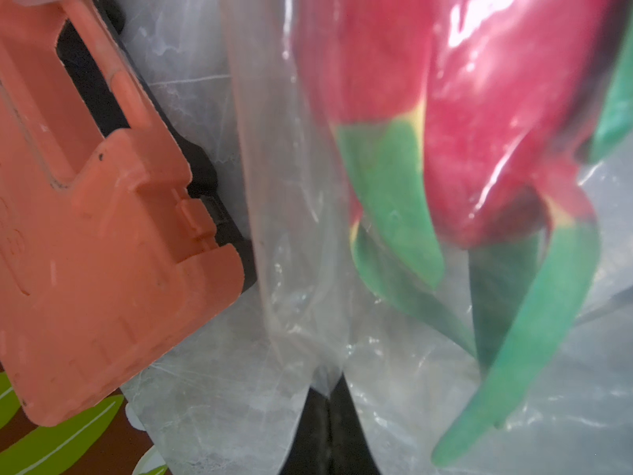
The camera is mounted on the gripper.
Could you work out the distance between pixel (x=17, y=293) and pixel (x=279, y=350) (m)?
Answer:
0.161
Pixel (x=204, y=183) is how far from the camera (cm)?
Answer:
15.4
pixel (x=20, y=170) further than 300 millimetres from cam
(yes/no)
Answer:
no
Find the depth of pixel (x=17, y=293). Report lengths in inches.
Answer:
6.6
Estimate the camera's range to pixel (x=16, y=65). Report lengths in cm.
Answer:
14.4
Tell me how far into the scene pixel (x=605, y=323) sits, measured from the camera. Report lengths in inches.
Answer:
4.3
